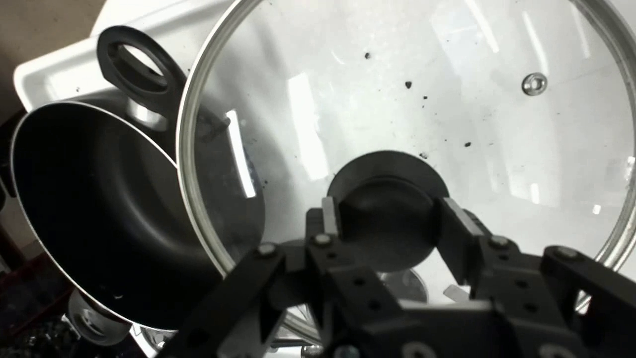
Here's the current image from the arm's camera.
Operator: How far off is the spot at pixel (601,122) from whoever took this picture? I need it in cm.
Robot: 24.3 centimetres
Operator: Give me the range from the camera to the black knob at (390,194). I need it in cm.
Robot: 15.5 centimetres
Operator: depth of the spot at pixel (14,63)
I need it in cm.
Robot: 146.7 centimetres
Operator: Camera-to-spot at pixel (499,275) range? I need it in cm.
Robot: 10.1 centimetres
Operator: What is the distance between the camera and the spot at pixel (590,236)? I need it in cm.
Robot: 26.9 centimetres
